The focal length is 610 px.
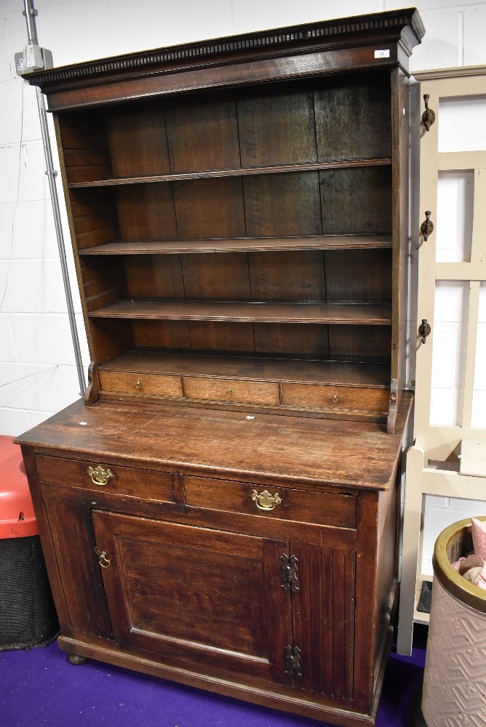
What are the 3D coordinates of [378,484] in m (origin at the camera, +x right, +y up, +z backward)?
(0.35, -0.32, -1.59)

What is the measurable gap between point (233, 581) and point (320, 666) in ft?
1.20

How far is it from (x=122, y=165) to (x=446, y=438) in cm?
152

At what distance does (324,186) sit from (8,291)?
1.55 meters

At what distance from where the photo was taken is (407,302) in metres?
2.07

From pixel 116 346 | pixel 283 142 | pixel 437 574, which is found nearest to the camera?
pixel 437 574

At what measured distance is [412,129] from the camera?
194cm

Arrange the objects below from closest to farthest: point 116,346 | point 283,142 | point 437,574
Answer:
1. point 437,574
2. point 283,142
3. point 116,346

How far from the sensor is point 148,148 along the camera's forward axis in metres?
2.18

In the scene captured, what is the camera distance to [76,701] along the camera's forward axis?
6.92 ft

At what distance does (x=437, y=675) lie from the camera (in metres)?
1.74

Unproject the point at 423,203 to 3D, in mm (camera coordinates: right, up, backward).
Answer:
(562, 501, -1906)

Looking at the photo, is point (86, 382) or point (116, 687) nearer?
point (116, 687)

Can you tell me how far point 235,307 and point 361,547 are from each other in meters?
0.91

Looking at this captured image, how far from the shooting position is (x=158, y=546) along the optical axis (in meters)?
1.97

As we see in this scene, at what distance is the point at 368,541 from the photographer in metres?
1.68

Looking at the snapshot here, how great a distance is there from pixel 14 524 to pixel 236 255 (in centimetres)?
128

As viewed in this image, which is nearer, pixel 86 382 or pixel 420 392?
pixel 420 392

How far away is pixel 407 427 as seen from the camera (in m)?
2.21

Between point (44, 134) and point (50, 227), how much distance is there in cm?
37

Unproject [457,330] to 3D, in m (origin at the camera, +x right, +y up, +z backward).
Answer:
(0.73, 0.11, -2.07)

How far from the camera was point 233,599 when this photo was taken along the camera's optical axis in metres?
1.92
